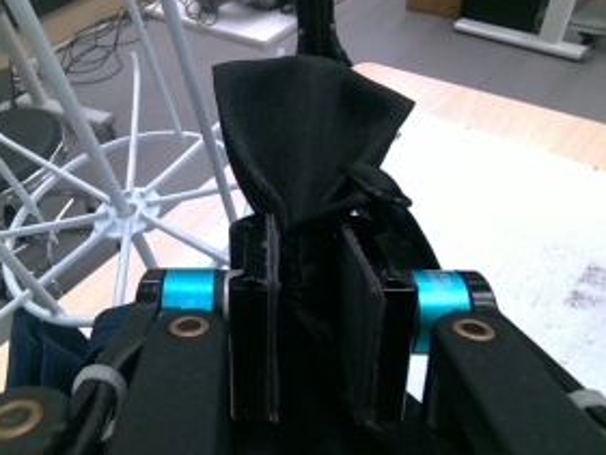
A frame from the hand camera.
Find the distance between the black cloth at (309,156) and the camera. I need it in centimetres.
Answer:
9.2 cm.
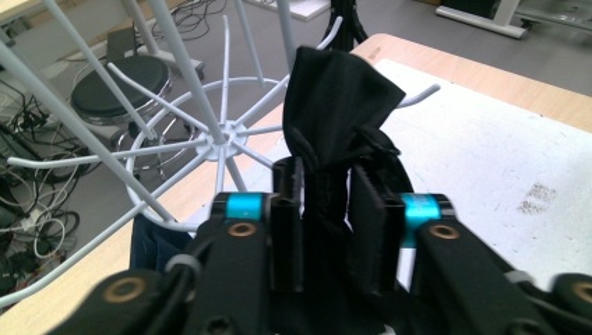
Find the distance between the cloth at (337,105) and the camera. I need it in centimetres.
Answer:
9.4 cm.
